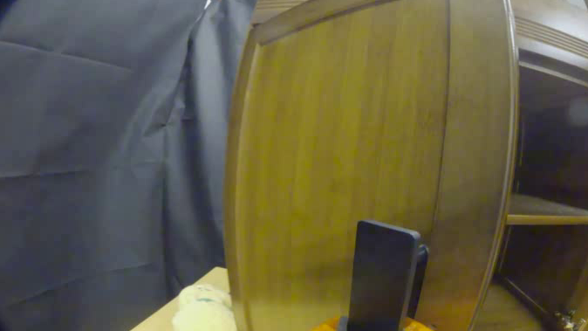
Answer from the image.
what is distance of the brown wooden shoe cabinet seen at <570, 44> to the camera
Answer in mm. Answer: It's roughly 234 mm from the lens.
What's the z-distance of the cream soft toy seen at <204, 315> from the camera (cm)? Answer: 54.6 cm, roughly.
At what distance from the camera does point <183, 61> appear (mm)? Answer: I'd estimate 1332 mm.
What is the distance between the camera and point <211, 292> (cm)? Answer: It's roughly 66.5 cm from the lens.
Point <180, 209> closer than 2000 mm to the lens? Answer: Yes
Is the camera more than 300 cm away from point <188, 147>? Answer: No
